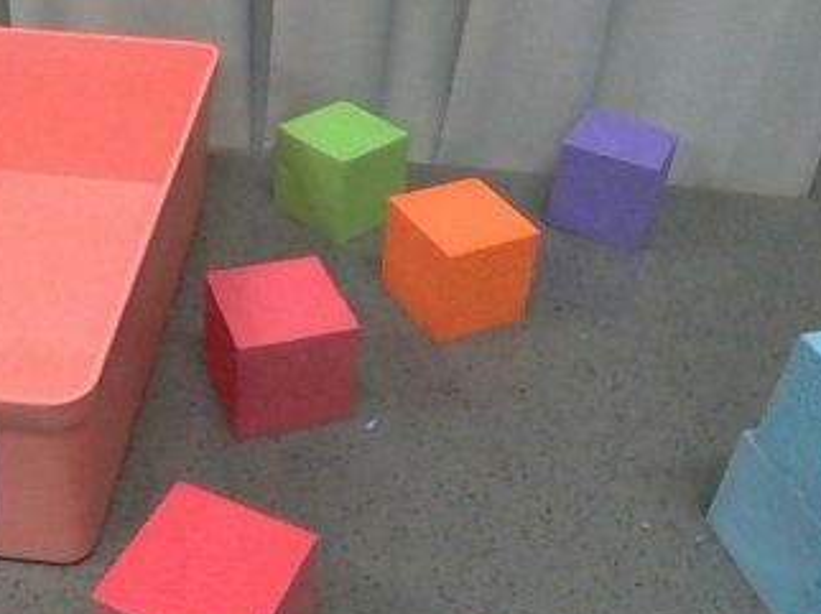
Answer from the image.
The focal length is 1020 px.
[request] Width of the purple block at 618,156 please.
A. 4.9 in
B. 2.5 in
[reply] B
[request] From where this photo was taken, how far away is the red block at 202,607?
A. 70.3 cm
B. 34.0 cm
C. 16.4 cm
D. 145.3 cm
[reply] B
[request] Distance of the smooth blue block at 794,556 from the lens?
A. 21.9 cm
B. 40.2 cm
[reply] B
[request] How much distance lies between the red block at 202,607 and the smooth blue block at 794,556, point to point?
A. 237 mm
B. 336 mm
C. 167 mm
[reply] A
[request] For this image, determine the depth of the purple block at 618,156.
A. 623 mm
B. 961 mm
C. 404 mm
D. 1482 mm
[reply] A
